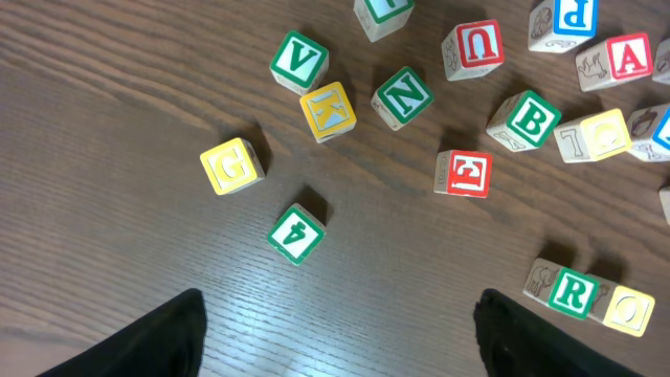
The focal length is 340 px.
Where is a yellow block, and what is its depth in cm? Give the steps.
Pixel: (631, 304)
Edge pixels: (621, 331), (637, 291)
Span in the image = √((637 - 621)² + (331 - 291)²) = 43 px
Physical span ≈ 3.0 cm
Distance from the camera = focal length × physical span / span in the image = 340 × 3.0 / 43 = 23.7 cm
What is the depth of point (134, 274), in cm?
25.5
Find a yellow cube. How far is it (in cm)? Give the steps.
Pixel: (327, 106)
Edge pixels: (318, 89), (338, 134)
Span in the image = √((338 - 318)² + (134 - 89)²) = 49 px
Physical span ≈ 3.3 cm
Distance from the camera = focal length × physical span / span in the image = 340 × 3.3 / 49 = 22.9 cm
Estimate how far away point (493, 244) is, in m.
0.26
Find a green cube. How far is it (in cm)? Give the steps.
Pixel: (296, 235)
Edge pixels: (280, 253), (312, 215)
Span in the image = √((312 - 280)² + (253 - 215)²) = 50 px
Physical span ≈ 3.3 cm
Distance from the camera = focal length × physical span / span in the image = 340 × 3.3 / 50 = 22.4 cm
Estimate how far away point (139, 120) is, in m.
0.25
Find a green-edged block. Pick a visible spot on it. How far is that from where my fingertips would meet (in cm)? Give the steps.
Where the fingertips would meet: pixel (334, 309), depth ≈ 9.5 cm
Green-edged block: pixel (576, 287), depth ≈ 23.6 cm
Ahead = object depth - fingertip depth = 23.6 - 9.5 = 14.1 cm
Right of the fingertips ≈ 16.8 cm
Down from the fingertips ≈ 3.5 cm
Straight-line distance = √(ahead² + right² + down²) = √(14.1² + 16.8² + 3.5²) = 22.2 cm
